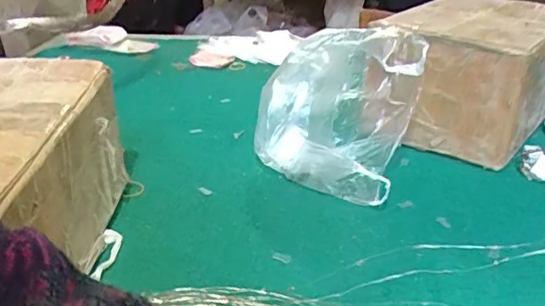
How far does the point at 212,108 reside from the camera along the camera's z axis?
82.7cm

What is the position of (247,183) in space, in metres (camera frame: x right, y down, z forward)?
(-0.030, 0.037, 0.622)

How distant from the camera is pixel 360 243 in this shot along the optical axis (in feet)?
1.662

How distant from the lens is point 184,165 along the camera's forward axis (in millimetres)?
662

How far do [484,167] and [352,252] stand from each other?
23.3cm

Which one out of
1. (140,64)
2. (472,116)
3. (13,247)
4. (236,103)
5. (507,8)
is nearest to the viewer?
(13,247)

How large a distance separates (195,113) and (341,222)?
36.1cm

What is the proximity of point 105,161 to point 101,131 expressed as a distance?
0.035 metres

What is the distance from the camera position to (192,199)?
1.928ft

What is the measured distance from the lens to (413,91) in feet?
1.963

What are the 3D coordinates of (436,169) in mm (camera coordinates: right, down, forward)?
(201, 20, 644)

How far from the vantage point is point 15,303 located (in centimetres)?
18.8

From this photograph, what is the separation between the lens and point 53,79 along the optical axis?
19.26 inches

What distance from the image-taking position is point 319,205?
57.2cm

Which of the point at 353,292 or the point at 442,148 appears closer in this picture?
the point at 353,292

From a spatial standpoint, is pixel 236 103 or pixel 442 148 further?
pixel 236 103

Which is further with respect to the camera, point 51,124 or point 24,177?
point 51,124

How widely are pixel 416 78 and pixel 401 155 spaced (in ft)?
0.384

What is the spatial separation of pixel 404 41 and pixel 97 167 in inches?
13.85

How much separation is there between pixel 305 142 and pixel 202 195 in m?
0.133

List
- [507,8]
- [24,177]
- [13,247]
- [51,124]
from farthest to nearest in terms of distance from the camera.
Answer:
[507,8]
[51,124]
[24,177]
[13,247]

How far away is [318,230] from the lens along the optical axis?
52.9 cm

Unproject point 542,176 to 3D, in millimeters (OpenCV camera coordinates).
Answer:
(312, 27, 608)
